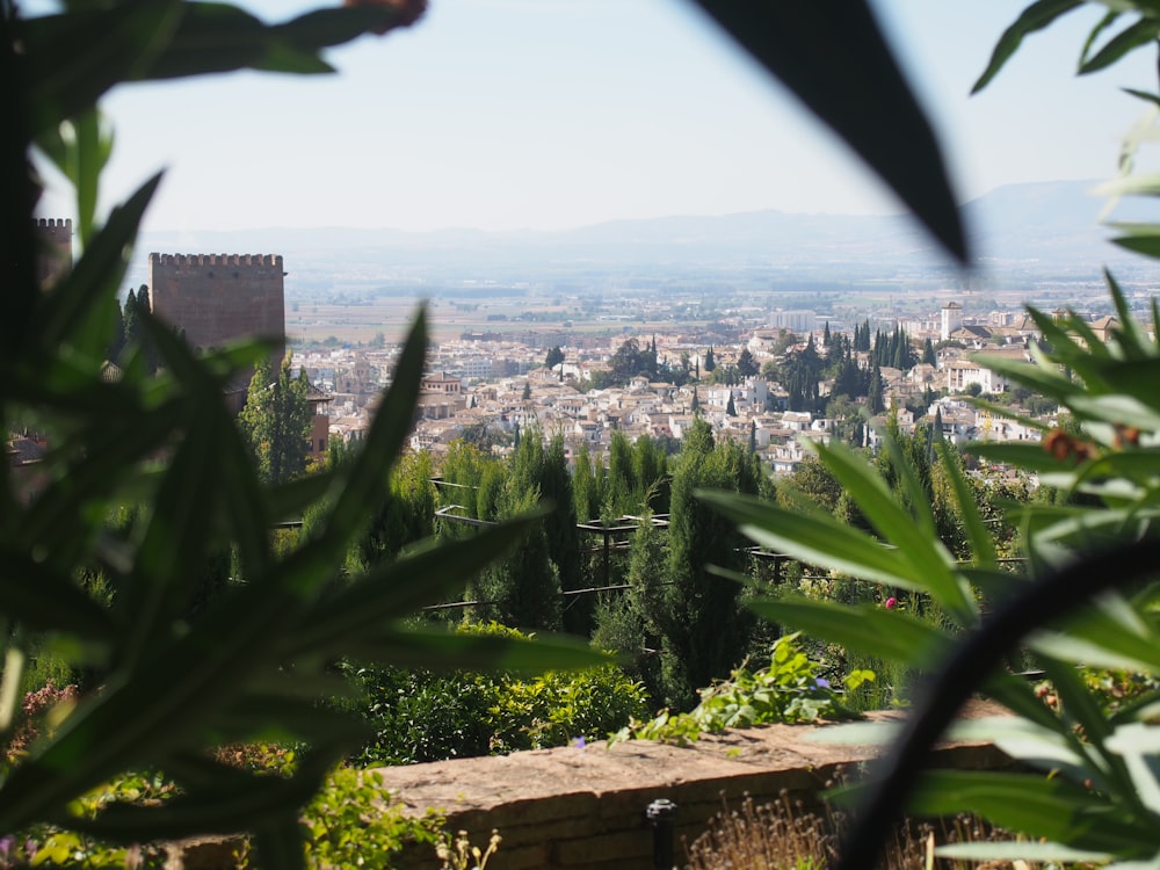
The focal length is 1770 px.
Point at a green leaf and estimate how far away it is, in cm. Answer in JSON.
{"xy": [477, 652], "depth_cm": 75.6}
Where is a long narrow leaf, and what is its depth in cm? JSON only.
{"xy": [816, 541], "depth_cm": 88.0}
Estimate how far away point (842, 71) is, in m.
0.68
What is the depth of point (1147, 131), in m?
0.93
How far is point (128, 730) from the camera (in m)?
0.73
